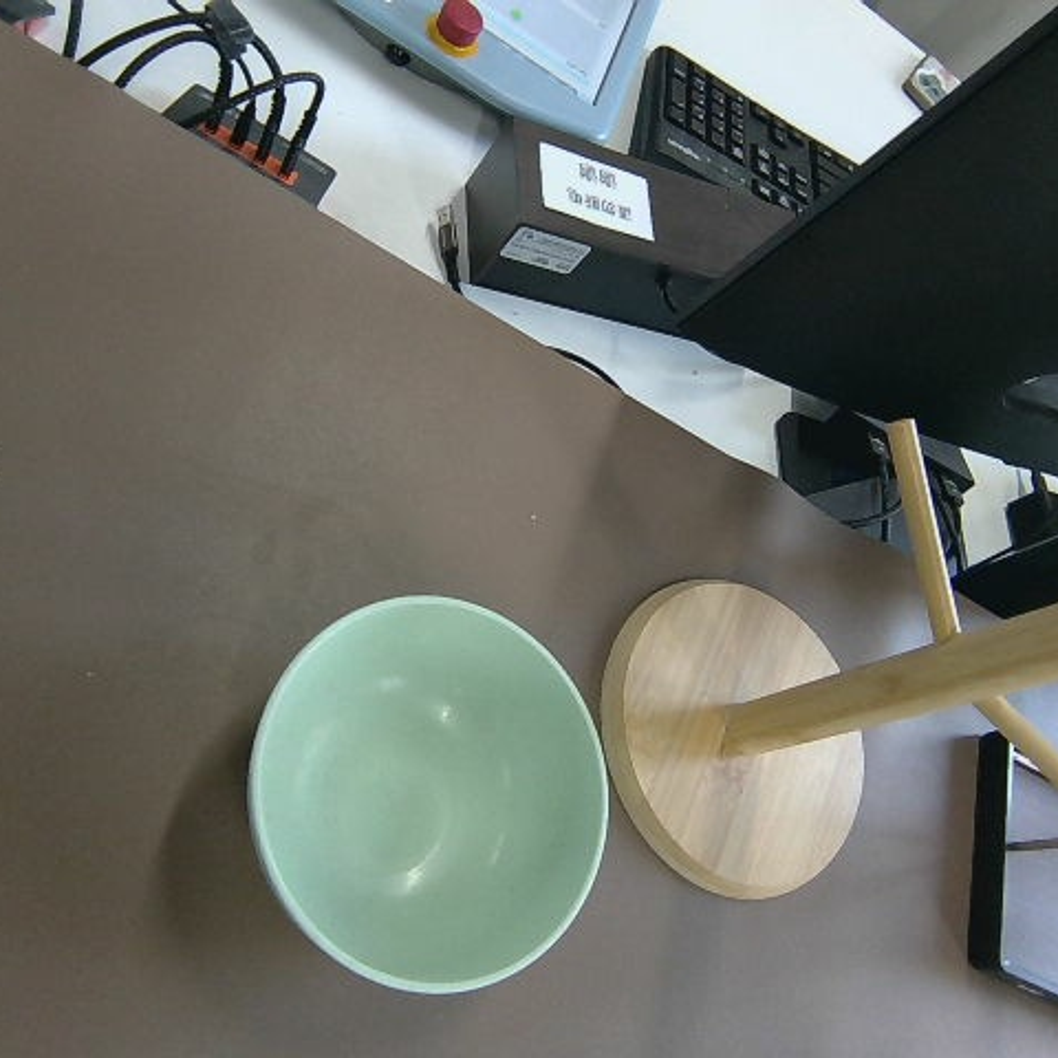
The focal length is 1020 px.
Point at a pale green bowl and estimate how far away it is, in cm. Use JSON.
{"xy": [428, 776], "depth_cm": 39.9}
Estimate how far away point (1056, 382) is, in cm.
54.0
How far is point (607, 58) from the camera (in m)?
0.740
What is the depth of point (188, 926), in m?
0.351
